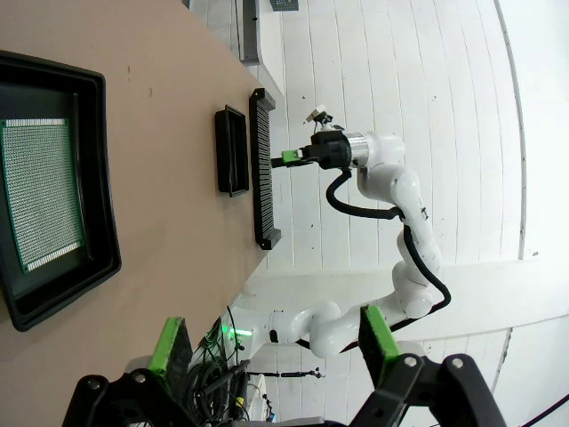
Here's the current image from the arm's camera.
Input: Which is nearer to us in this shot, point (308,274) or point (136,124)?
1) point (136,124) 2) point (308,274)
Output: 1)
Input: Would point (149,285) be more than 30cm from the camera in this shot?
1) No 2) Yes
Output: 2)
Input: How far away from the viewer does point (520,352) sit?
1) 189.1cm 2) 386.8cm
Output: 1)
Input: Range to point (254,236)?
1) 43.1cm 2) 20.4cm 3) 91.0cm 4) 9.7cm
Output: 3)
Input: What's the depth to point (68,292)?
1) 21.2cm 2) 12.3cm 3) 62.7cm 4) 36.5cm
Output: 1)
